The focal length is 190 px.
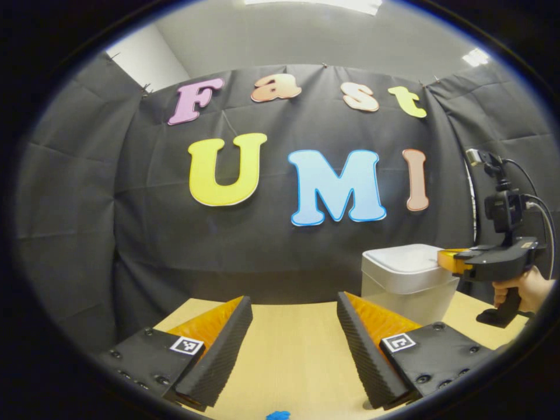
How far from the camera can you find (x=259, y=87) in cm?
81.0

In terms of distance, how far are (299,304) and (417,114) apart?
1421mm

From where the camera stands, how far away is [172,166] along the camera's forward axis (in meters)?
0.779

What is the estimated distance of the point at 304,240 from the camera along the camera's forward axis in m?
0.755

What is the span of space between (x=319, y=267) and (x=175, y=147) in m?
0.941

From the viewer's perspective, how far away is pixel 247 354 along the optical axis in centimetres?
37.5

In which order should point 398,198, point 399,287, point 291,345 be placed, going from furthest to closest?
1. point 398,198
2. point 291,345
3. point 399,287

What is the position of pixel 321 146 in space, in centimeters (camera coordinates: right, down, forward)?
(18.1, -32.9, 78.1)

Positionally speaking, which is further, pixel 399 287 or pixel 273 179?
pixel 273 179

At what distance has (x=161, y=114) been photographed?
81.6cm

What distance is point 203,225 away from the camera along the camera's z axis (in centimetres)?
76.2

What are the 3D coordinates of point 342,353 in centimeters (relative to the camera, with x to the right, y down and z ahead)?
(16.8, 45.5, 35.1)

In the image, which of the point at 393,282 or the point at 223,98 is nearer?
the point at 393,282

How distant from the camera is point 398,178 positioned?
0.773 metres

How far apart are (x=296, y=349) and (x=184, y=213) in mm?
747

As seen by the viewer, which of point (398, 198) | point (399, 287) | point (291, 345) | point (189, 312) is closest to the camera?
point (399, 287)

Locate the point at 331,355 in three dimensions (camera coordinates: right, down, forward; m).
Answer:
(0.133, 0.456, 0.349)

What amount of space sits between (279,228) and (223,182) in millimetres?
334

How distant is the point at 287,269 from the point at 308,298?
0.629ft

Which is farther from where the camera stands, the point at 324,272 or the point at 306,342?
the point at 324,272

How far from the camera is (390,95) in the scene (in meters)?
0.799

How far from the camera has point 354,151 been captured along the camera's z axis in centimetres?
77.6

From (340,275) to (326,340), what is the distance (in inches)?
14.34
